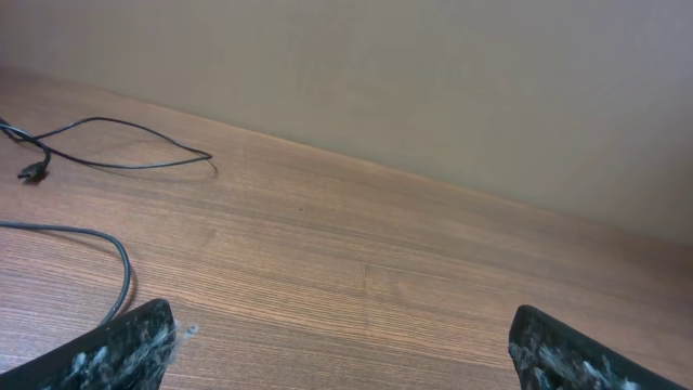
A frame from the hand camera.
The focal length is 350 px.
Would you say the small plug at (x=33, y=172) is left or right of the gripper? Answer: The answer is left.
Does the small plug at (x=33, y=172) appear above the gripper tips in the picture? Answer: Yes.
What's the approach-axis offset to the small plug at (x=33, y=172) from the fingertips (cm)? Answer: 25.8 centimeters along the approach axis.
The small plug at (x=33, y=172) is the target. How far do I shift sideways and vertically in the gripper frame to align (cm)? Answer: Move the gripper 32.1 centimeters left and 6.3 centimeters down.
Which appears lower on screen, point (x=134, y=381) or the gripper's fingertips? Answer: In the image, point (x=134, y=381) appears lower than the gripper's fingertips.
